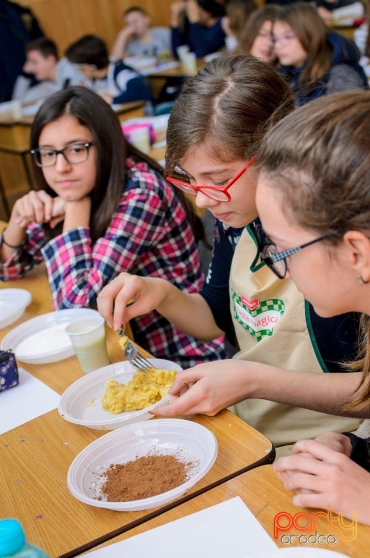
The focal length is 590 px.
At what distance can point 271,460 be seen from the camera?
102 cm

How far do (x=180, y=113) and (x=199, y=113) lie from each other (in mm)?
56

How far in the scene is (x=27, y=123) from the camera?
474cm

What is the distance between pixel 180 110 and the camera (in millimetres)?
1287

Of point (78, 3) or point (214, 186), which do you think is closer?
point (214, 186)

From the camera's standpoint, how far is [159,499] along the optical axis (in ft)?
2.99

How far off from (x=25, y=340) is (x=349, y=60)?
2.82 meters

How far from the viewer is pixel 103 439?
1.08 meters

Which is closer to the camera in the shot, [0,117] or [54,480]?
[54,480]

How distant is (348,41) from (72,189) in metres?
2.46

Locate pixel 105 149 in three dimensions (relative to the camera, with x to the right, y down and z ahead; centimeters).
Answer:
(-25, -41, 185)

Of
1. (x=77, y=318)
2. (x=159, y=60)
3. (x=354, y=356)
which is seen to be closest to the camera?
(x=354, y=356)

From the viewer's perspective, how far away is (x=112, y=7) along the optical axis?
7.87 m

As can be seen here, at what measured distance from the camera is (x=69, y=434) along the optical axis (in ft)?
3.89

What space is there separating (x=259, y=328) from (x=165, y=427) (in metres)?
0.39

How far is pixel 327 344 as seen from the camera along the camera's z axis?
127cm

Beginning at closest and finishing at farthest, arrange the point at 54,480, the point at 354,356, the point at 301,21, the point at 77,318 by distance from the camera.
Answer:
the point at 54,480
the point at 354,356
the point at 77,318
the point at 301,21

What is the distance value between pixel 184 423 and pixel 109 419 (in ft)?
0.50

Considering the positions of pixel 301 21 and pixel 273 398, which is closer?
pixel 273 398

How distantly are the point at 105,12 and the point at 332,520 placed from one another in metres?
8.09

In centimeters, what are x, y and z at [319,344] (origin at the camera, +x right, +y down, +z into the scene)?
(29, 14, 129)

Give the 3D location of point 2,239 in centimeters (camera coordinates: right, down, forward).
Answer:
(-66, -14, 213)

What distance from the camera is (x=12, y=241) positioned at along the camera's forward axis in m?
2.07
